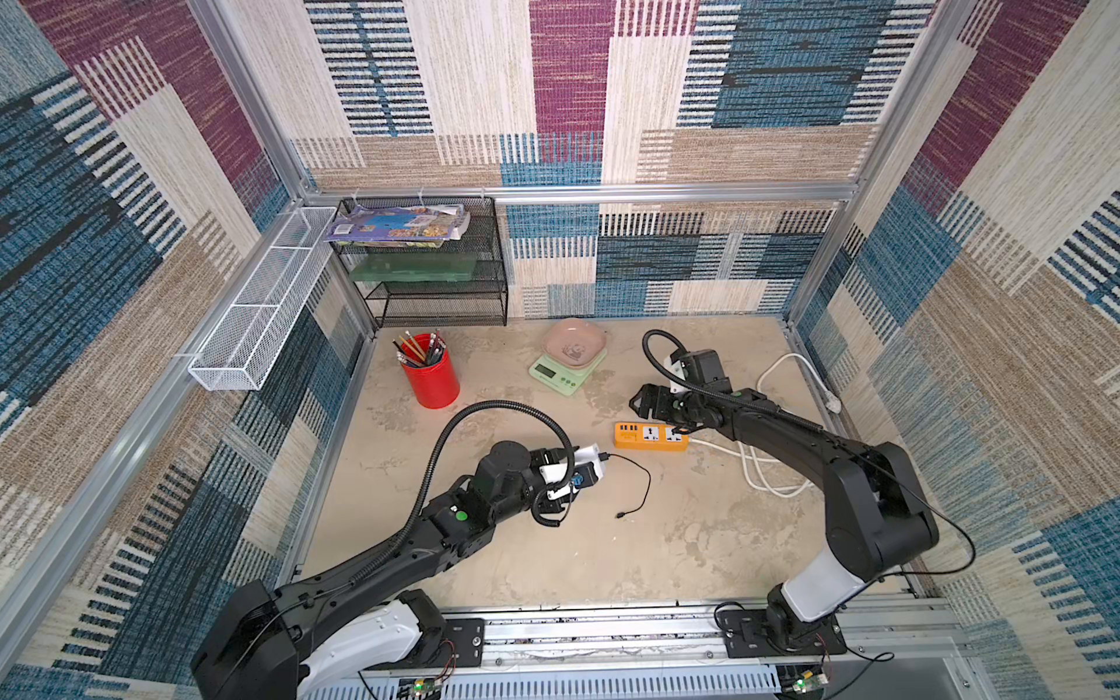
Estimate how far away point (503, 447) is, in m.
0.615
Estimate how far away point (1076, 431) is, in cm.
57.6
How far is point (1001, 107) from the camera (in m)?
0.663
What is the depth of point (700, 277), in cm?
117.8
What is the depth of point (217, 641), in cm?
41.8
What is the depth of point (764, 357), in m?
1.151
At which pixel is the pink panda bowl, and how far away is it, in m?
(574, 342), 1.124 m
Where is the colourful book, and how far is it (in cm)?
(410, 226), 83.1 cm
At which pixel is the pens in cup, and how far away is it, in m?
(417, 349), 0.997 m
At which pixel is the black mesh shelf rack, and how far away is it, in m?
(440, 259), 1.073 m
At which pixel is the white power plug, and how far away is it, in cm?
(833, 404), 107.2 cm
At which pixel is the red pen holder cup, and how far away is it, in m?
(426, 361), 1.002 m
